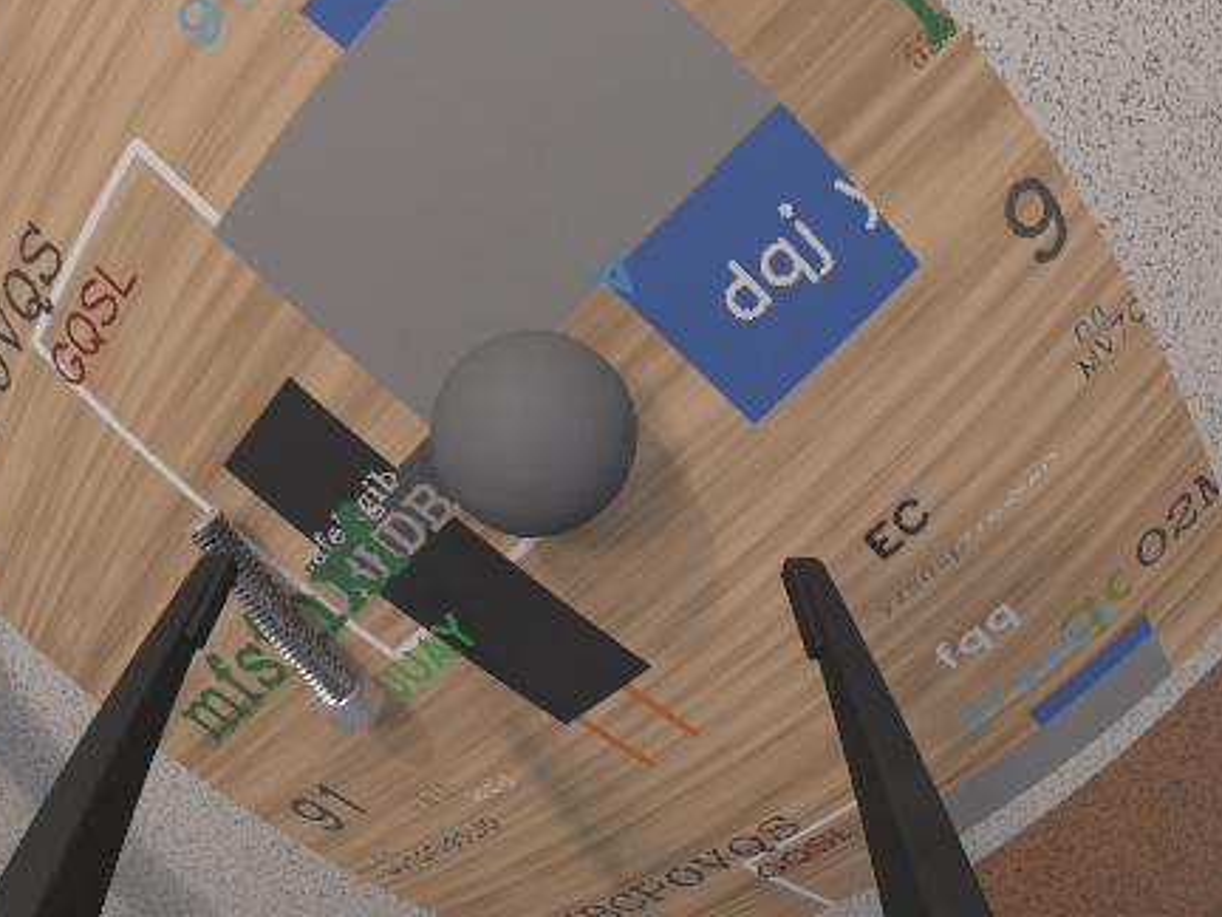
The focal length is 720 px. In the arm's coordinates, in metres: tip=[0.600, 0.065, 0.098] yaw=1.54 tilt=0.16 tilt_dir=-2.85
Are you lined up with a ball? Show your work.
Ball: pixel (533, 434)
Spot straight below the gripper: (511, 527)
Gap right in the image ≈ 0.004 m
Gap up in the image ≈ 0.019 m
Image right, in the arm's axes = (cos(yaw), sin(yaw)) = (cos(1.54), sin(1.54)) = (0.031, 1.000)
Image up, in the arm's axes = (-sin(yaw), cos(yaw)) = (-1.000, 0.031)
Move = gap right · image right + gap up · image up = 0.004 · (0.031, 1.000) + 0.019 · (-1.000, 0.031) = (-0.019, 0.005) m
New position = tip + move = (0.600, 0.065) + (-0.019, 0.005) = (0.581, 0.070) m
Length of the move = √((-0.019)² + 0.005²) = 0.01965 m
Lined up (within 0.02 m)? 0.01965 < 0.02, so yes
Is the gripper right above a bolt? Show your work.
Bolt: pixel (289, 632)
Spot straight below the gripper: (511, 527)
Gap right in the image ≈ -0.062 m
Gap up in the image ≈ -0.051 m
Image right, in the arm's axes = (cos(yaw), sin(yaw)) = (cos(1.54), sin(1.54)) = (0.031, 1.000)
Image up, in the arm's axes = (-sin(yaw), cos(yaw)) = (-1.000, 0.031)
Move = gap right · image right + gap up · image up = -0.062 · (0.031, 1.000) + (-0.051) · (-1.000, 0.031) = (0.049, -0.064) m
New position = tip + move = (0.600, 0.065) + (0.049, -0.064) = (0.649, 0.001) m
Length of the move = √(0.049² + (-0.064)²) = 0.081 m
Lined up (within 0.02 m)? 0.081 ≥ 0.02, so no
